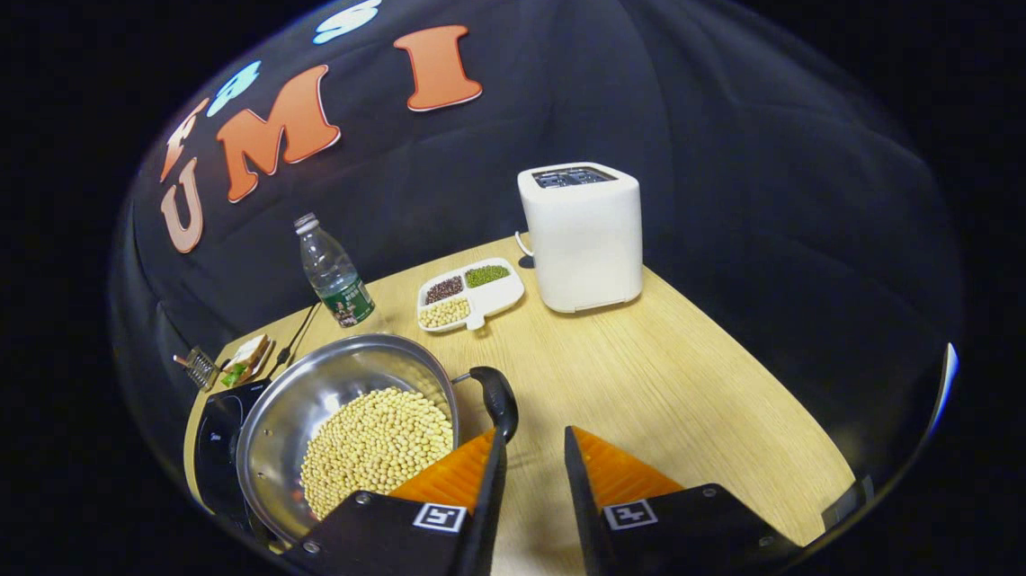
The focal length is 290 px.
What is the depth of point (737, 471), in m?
0.14
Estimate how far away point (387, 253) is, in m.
0.62
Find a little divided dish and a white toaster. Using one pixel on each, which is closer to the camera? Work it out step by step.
Little divided dish: pixel (478, 288), depth ≈ 40.4 cm
White toaster: pixel (578, 197), depth ≈ 24.9 cm
Comparison: 24.9 < 40.4
Answer: white toaster
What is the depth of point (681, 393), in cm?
21.7
